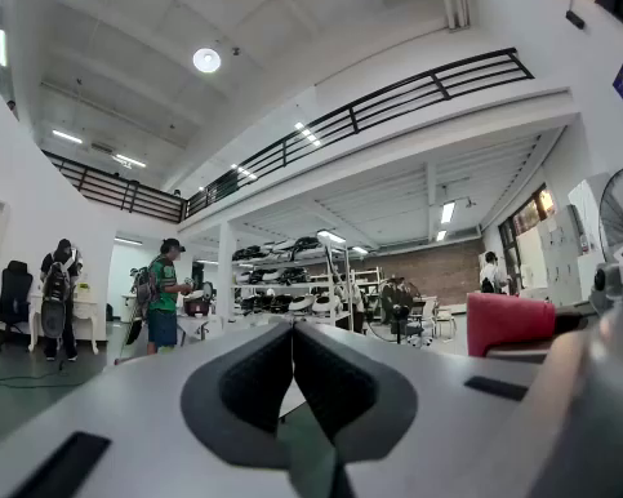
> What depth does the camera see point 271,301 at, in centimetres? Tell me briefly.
From where the picture was taken, point 271,301 is about 286.3 cm away.
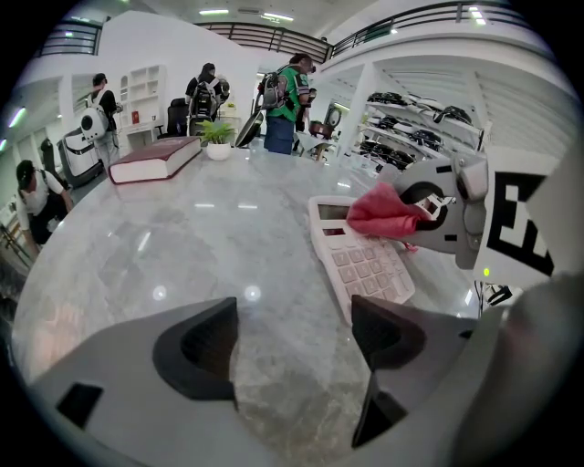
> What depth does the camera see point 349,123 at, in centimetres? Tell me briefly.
From where the picture was taken, point 349,123 is about 207.5 cm away.
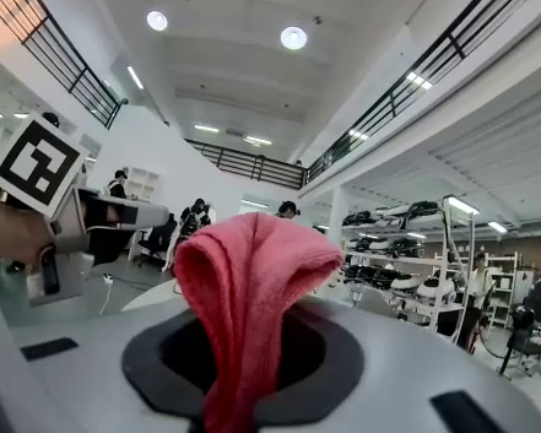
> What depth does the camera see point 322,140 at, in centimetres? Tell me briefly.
From where the picture was taken, point 322,140 is about 623.6 cm away.
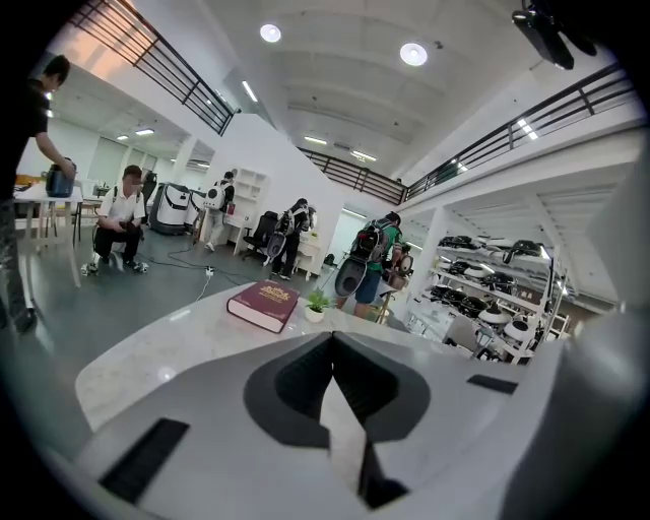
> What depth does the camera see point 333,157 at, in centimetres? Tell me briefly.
From where the picture was taken, point 333,157 is about 477.1 cm away.
